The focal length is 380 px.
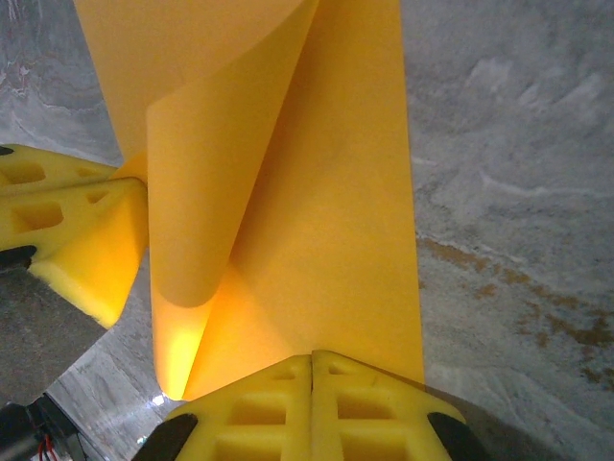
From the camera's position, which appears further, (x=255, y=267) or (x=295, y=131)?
(x=255, y=267)

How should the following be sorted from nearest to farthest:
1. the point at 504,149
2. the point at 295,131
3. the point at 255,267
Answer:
the point at 504,149, the point at 295,131, the point at 255,267

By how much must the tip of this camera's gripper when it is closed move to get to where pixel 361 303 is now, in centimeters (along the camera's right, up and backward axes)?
(1.0, 2.0, 1.5)

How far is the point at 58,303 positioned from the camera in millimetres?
91

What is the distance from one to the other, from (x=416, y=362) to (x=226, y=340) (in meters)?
0.063

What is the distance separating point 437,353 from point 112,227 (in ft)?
0.281

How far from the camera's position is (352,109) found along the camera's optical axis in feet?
0.217

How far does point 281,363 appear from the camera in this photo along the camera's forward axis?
0.084 m

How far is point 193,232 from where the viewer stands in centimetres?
8.4

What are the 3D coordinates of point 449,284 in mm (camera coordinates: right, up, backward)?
(25, -9, -65)

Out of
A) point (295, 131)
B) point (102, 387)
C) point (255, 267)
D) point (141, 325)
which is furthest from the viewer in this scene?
point (102, 387)

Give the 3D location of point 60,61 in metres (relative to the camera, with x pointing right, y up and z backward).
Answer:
(-0.091, 0.062, -0.136)

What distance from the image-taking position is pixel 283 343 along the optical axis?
9.9cm

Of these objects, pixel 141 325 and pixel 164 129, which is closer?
pixel 164 129

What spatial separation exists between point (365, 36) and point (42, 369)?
0.114 metres

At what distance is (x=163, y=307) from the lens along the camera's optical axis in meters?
0.102

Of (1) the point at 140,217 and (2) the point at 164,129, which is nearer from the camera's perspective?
(2) the point at 164,129

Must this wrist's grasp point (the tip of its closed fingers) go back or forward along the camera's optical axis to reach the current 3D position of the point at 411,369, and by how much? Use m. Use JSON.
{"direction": "back", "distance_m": 0.018}

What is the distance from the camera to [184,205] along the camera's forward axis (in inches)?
3.16

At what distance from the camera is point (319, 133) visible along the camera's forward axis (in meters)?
0.071

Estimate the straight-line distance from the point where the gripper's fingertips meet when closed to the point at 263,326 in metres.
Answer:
0.018

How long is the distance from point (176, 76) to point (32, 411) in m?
0.454

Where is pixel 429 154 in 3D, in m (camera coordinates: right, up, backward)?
(0.020, 0.012, -0.061)

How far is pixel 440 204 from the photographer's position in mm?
62

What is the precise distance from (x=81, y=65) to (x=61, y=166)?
1.76 inches

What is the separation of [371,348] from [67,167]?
0.096 meters

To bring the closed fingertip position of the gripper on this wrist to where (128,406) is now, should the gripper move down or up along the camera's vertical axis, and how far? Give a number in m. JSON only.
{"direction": "down", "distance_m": 0.065}
